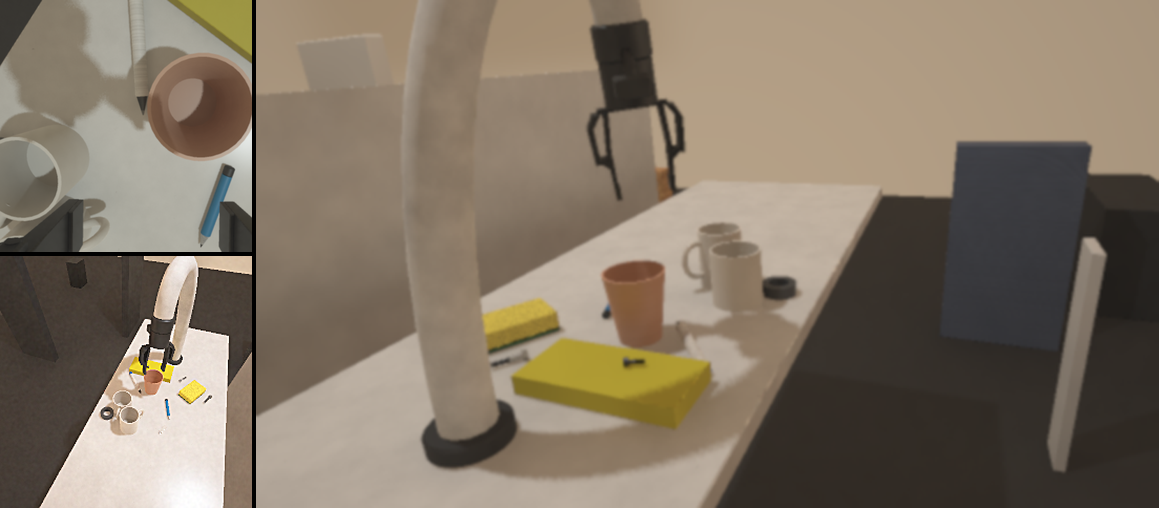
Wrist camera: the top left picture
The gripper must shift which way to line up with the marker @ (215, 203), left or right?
Right
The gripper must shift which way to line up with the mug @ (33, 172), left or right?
Left
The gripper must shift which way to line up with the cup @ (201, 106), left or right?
Right
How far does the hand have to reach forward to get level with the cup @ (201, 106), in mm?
About 176 millimetres
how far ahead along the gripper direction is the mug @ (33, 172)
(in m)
About 0.197 metres
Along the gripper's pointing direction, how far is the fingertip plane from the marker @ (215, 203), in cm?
About 17.9 centimetres
